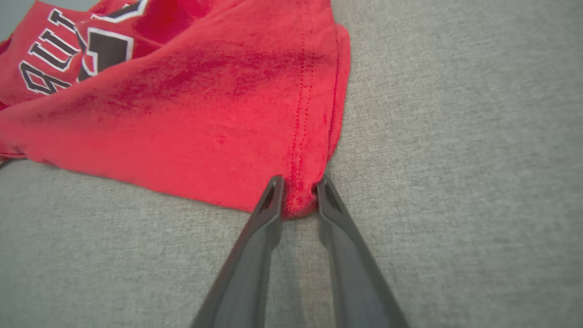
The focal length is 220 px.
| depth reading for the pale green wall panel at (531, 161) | Not in the image. |
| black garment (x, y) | Black garment not visible. |
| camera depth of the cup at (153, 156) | No cup in view. |
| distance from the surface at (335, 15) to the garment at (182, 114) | 114 mm. |
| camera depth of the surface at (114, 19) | 126 mm. |
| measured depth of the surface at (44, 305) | 111 mm. |
